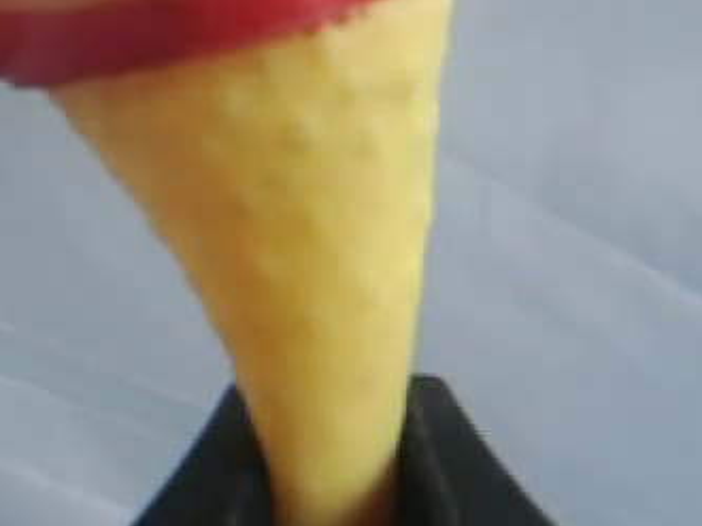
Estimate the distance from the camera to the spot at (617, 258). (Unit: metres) Somewhere near 0.477 metres.
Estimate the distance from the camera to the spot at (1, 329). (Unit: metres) Somewhere near 0.563 metres.
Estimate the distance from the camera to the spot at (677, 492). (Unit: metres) Somewhere near 0.516 metres.
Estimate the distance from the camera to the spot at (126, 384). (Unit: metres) Somewhere near 0.561 metres.
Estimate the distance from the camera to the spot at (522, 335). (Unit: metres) Somewhere near 0.502 metres.
